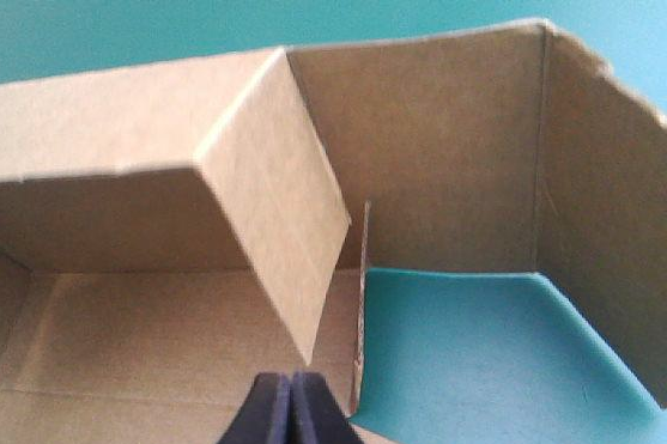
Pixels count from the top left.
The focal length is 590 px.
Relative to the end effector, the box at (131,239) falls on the left.
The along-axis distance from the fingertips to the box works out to 10.9 inches.
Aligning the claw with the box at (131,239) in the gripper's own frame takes 4.1 inches to the left and 2.2 inches down.
